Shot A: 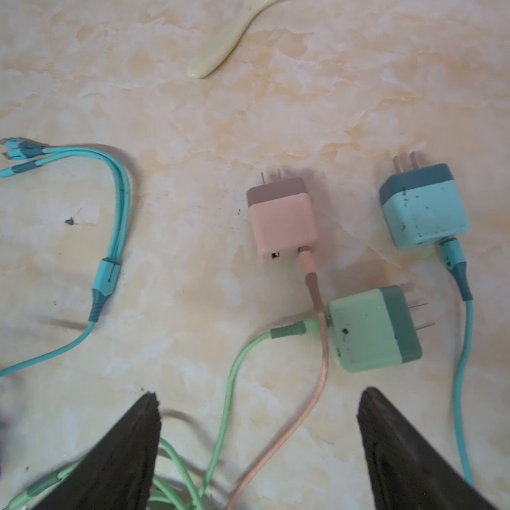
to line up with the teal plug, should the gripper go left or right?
Right.

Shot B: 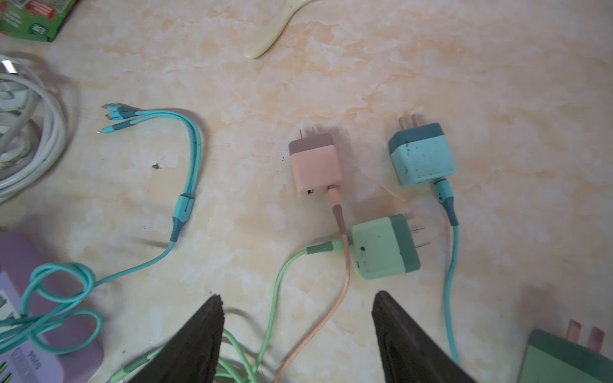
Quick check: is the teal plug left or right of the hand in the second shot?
Right.

